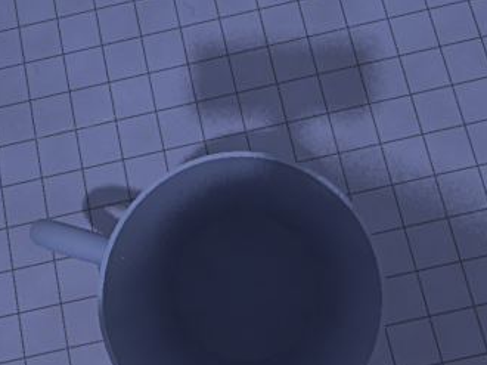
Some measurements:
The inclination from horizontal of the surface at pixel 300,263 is 0°.
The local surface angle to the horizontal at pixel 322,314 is 83°.
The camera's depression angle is 79°.
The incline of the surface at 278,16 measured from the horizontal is 0°.
